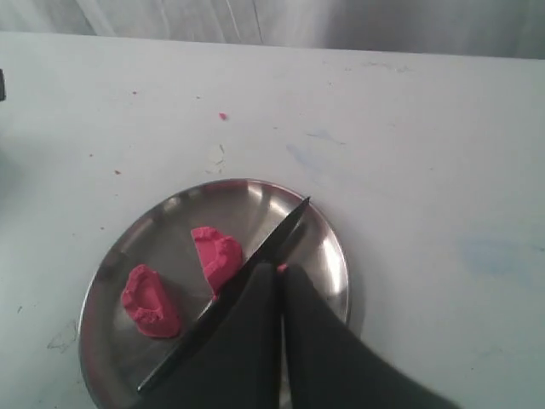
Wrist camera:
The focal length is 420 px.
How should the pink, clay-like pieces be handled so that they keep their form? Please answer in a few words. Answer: Grip gently, without squeezing.
Which is the closer of the two, the knife seen at column 281, row 234 or pixel column 182, row 114? Answer: the knife seen at column 281, row 234
Order pixel column 469, row 383 and pixel column 67, row 136 by distance to the camera: which is closest? Answer: pixel column 469, row 383
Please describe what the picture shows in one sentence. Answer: A round metal plate holding pink, clay-like pieces and a long, dark, knife-like object rests on a marked white surface, with dark gripper parts in the foreground.
does pixel column 187, row 157 sit closer to the lens than pixel column 469, row 371 does Answer: nope
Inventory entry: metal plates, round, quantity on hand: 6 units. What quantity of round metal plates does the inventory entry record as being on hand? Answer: The inventory entry records 6 units on hand.
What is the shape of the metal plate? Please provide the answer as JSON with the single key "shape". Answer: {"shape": "round"}
Is the separation between pixel column 198, row 269 and the camera under 200 mm? Answer: nope
